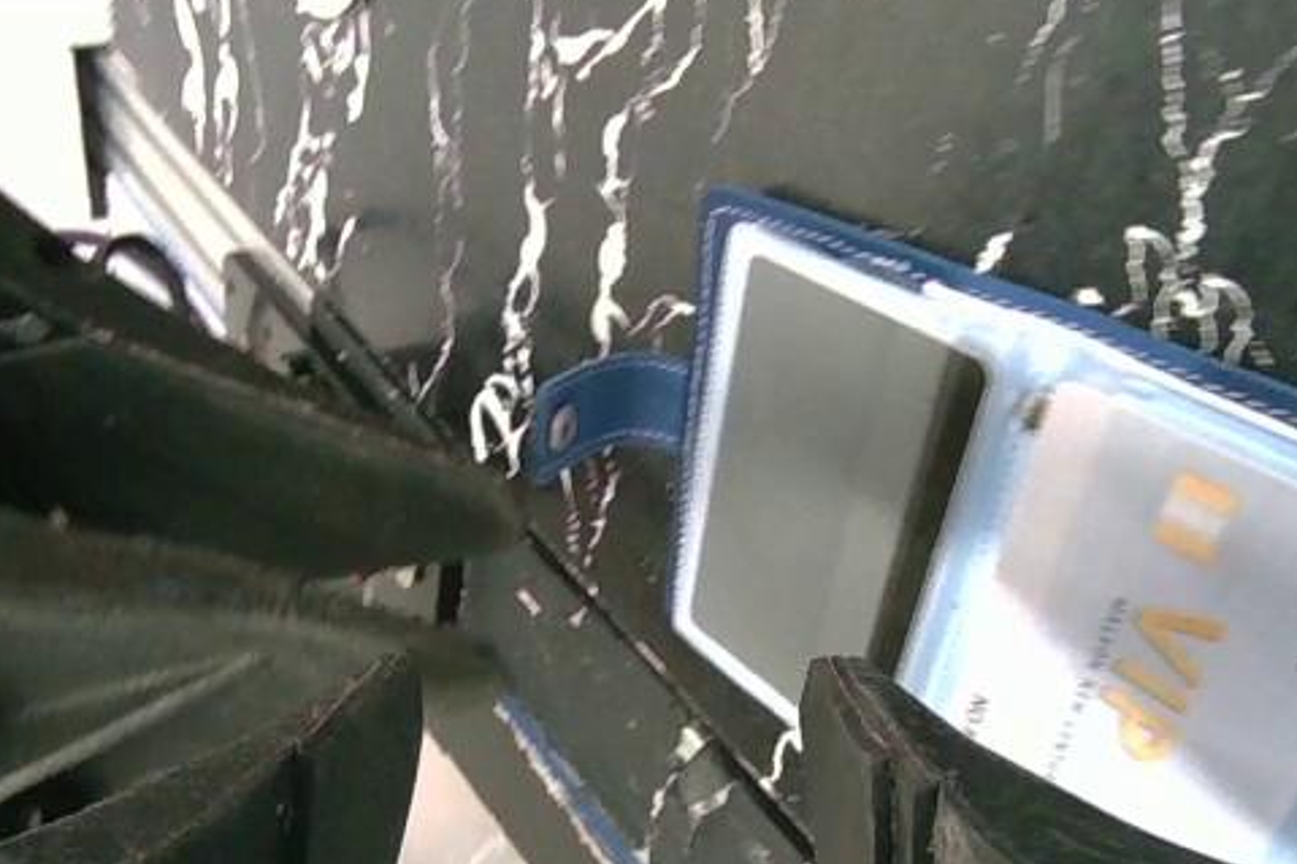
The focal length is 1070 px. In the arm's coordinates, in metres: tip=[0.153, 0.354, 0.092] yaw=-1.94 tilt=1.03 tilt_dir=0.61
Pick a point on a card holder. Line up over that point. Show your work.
Card holder: pixel (1073, 548)
Spot straight below the gripper: (911, 573)
Gap right in the picture ≈ 0.029 m
Gap up in the picture ≈ 0.013 m
Picture right, in the arm's axes = (cos(yaw), sin(yaw)) = (cos(-1.94), sin(-1.94)) = (-0.361, -0.933)
Picture up, in the arm's axes = (-sin(yaw), cos(yaw)) = (0.933, -0.361)
Move = gap right × picture right + gap up × picture up = 0.029 × (-0.361, -0.933) + 0.013 × (0.933, -0.361) = (0.002, -0.032) m
Target = tip + move = (0.153, 0.354) + (0.002, -0.032) = (0.155, 0.322) m
Length of the move = √(0.002² + (-0.032)²) = 0.032 m
Lined up already (within 0.02 m)? 0.032 ≥ 0.02, so no
